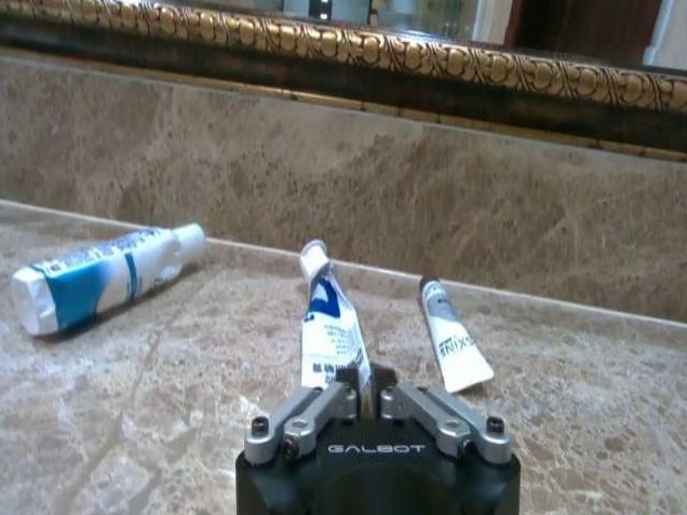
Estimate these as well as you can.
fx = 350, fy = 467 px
How far is it from the point at <530, 84> over to the point at <421, 294> in millimetres? Roughly is fine. Digits only.
173
Check whether the distance from the camera to the point at <260, 103> exceeds 200 mm.
Yes.
How far apart, point to point, are the point at <68, 385> and the point at <106, 50> in millimetres? Roughly is fine. Digits only.
272
